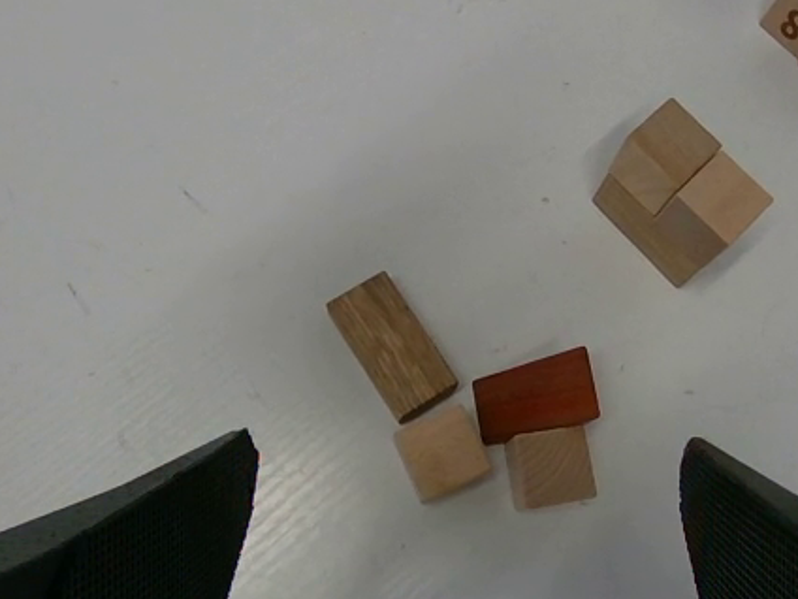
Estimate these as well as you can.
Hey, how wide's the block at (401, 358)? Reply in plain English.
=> It's about 30 millimeters across.
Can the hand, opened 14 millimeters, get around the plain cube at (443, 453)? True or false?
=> false
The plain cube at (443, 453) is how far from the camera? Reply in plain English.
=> 292 millimeters, roughly.
